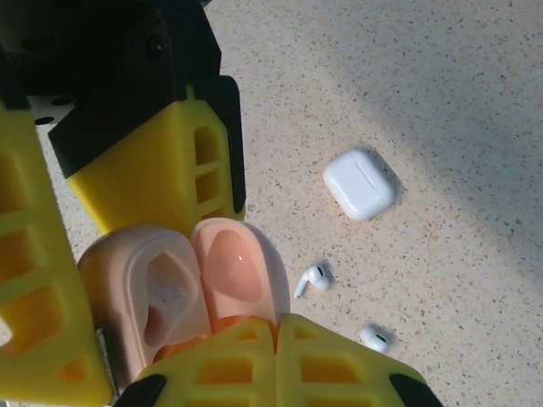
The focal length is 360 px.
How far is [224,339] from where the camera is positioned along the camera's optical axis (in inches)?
3.01

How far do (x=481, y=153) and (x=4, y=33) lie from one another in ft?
1.08

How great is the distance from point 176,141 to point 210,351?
52mm

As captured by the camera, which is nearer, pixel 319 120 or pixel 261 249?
pixel 261 249

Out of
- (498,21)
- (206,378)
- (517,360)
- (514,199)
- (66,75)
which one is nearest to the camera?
(206,378)

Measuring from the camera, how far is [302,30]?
0.38 metres

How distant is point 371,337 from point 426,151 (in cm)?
16.5

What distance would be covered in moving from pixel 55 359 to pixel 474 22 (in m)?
0.42

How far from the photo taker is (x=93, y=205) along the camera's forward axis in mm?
117

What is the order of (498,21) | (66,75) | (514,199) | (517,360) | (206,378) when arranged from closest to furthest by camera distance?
(206,378) → (66,75) → (517,360) → (514,199) → (498,21)

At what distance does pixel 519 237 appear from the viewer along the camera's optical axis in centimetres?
28.0

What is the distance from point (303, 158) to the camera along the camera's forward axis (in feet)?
1.10

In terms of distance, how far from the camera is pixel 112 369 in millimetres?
76

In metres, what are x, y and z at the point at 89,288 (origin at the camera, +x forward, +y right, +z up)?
(0.077, -0.039, -0.019)

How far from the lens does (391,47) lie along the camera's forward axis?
352mm

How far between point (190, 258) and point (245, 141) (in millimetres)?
275

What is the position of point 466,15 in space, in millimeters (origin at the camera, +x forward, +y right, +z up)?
(346, 189, 184)

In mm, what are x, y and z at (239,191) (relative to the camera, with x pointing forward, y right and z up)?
(113, -10, 4)

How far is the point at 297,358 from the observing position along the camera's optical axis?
0.225ft

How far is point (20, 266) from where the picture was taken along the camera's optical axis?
63mm

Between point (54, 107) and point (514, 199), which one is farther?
point (514, 199)

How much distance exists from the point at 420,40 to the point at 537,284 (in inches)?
9.44

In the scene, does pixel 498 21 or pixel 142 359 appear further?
pixel 498 21
